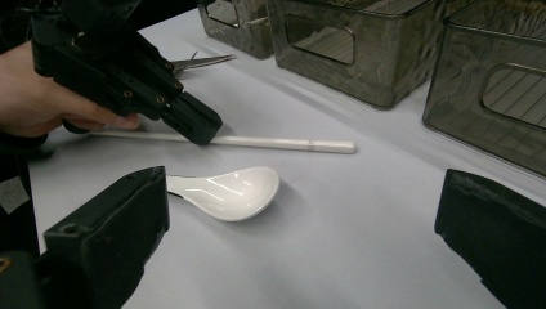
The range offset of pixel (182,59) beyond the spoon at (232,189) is 19.7 centimetres.
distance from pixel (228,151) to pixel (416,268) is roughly 15.5 centimetres
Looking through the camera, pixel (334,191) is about 18.5 centimetres away.
